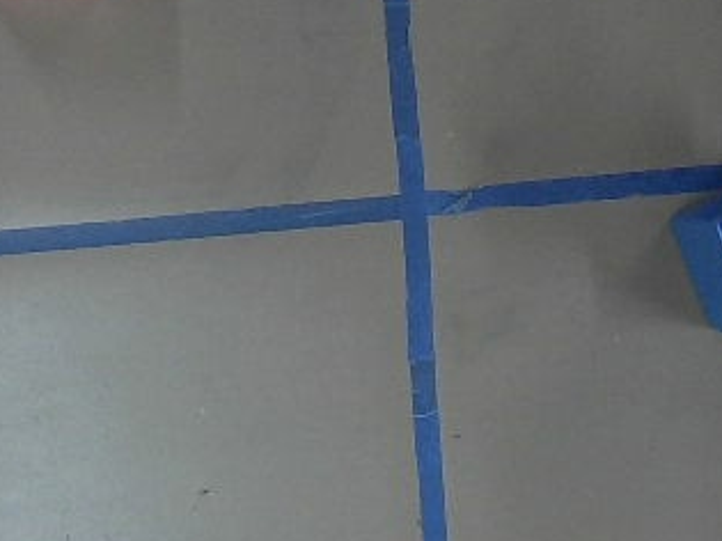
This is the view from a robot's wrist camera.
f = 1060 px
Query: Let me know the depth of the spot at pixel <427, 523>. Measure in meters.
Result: It's roughly 0.430 m from the lens.
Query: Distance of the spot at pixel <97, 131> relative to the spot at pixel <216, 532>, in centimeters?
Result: Straight line: 16.8 cm.
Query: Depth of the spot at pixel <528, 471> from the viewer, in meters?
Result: Looks like 0.430 m.
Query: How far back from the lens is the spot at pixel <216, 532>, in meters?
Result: The camera is 0.427 m from the spot at pixel <216, 532>.
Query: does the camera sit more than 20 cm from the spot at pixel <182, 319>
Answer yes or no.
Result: yes
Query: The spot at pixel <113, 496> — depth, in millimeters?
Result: Around 425 mm.
